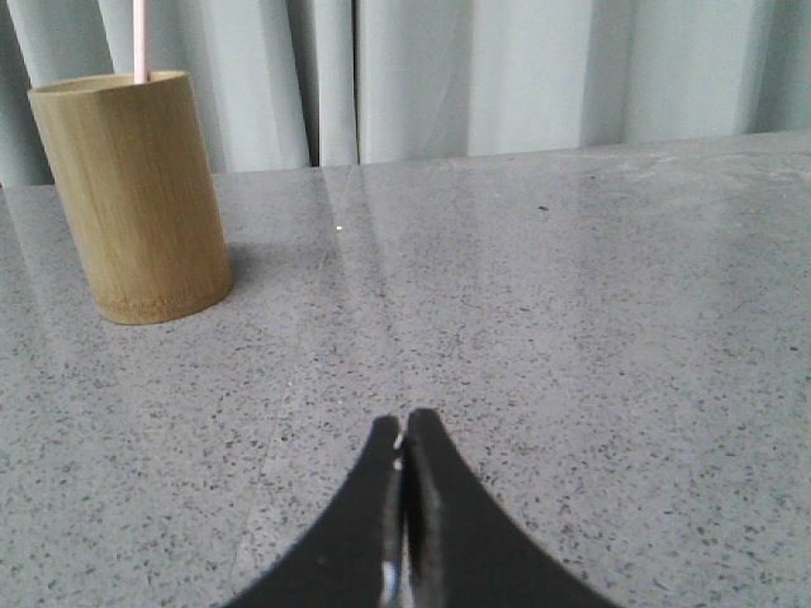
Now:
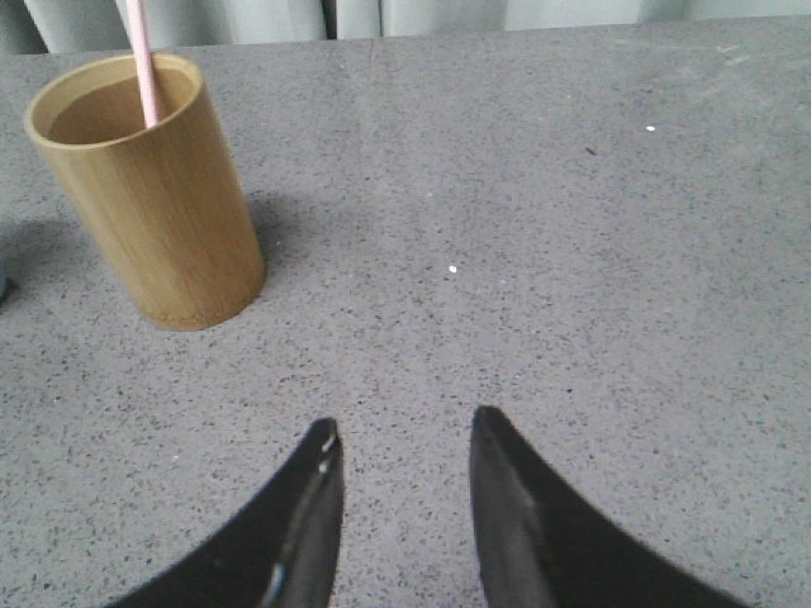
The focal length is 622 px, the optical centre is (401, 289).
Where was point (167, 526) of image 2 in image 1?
[92, 454]
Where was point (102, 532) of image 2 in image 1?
[15, 463]
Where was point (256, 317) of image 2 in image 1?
[218, 312]
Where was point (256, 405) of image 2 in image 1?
[207, 366]
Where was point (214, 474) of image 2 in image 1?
[153, 414]
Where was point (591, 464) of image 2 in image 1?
[555, 386]
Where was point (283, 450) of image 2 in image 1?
[230, 395]
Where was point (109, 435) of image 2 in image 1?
[46, 394]
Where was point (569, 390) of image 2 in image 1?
[530, 341]
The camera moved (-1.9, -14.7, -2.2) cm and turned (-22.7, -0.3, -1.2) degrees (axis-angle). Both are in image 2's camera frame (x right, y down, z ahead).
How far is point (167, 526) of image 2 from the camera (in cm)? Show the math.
Same point in image 1: (92, 454)
Lens distortion: small
Corrected for the turn = (92, 454) rotated by (22.7, 0.3, 1.2) degrees = (102, 197)
Parallax in y = 197 - 526 = -329 px
Pixels from centre = 197 - 289 = -92 px
Depth = (focal length * move down - pixels from centre * move ahead) / parallax = (622 * (-14.7) - (-92) * (-2.2)) / (-329) = (-9143.4 - 202.4) / (-329) = -9345.8 / (-329) = 28.4 cm
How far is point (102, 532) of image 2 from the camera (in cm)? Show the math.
Same point in image 1: (15, 463)
Lens distortion: small
Corrected for the turn = (15, 463) rotated by (22.7, 0.3, 1.2) degrees = (29, 204)
Parallax in y = 204 - 532 = -328 px
Pixels from centre = 204 - 289 = -85 px
Depth = (focal length * move down - pixels from centre * move ahead) / parallax = (622 * (-14.7) - (-85) * (-2.2)) / (-328) = (-9143.4 - 187) / (-328) = -9330.4 / (-328) = 28.4 cm
